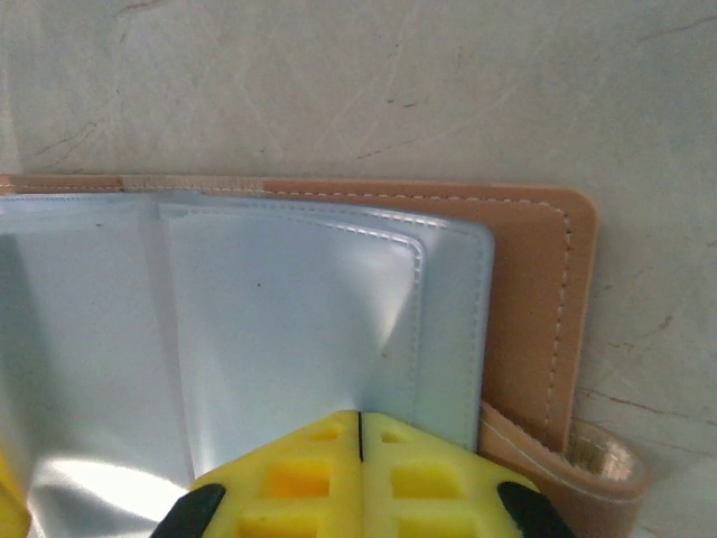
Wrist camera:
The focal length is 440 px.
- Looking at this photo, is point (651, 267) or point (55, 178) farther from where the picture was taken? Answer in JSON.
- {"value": "point (55, 178)"}
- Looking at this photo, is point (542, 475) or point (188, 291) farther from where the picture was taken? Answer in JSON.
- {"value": "point (188, 291)"}
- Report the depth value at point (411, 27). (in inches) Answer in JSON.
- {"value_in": 2.7}
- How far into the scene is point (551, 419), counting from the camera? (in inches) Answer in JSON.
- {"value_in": 3.0}
